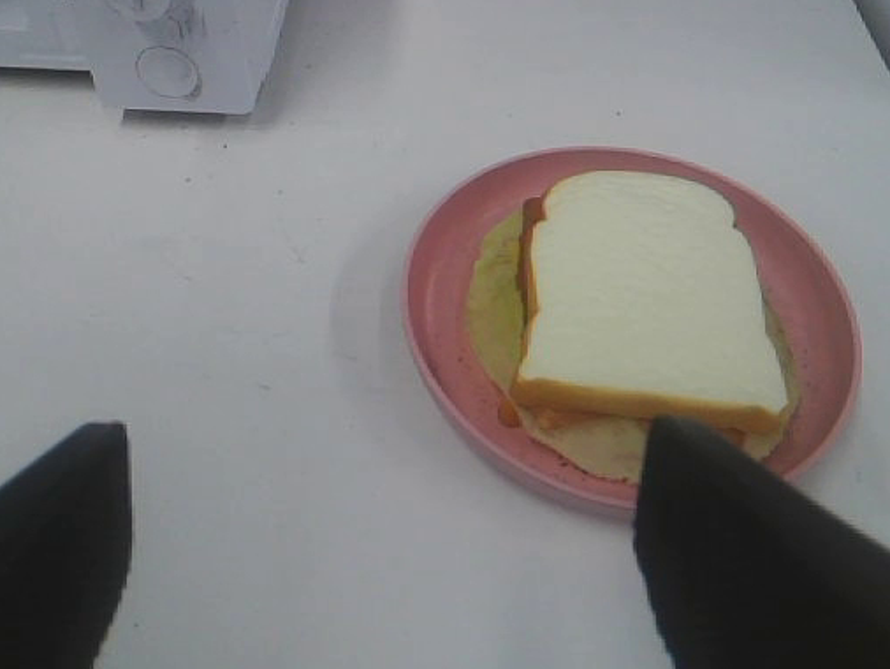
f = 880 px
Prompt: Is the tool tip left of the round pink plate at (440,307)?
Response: yes

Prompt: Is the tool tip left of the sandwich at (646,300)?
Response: yes

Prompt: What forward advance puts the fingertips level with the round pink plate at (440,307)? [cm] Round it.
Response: 30

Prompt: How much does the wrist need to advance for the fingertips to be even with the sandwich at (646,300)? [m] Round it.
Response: 0.26

